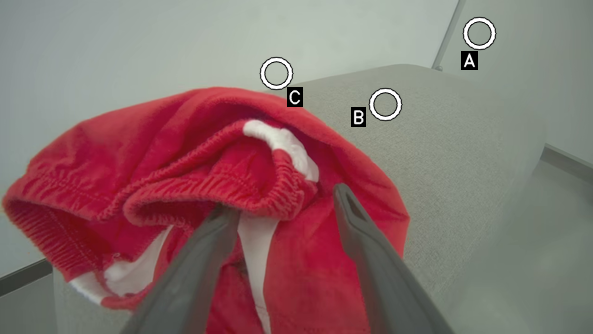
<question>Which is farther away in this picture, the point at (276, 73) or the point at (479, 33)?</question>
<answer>point at (479, 33)</answer>
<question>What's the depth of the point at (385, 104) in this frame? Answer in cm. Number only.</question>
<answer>46.2</answer>
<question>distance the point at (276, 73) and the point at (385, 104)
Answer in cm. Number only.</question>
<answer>27.4</answer>
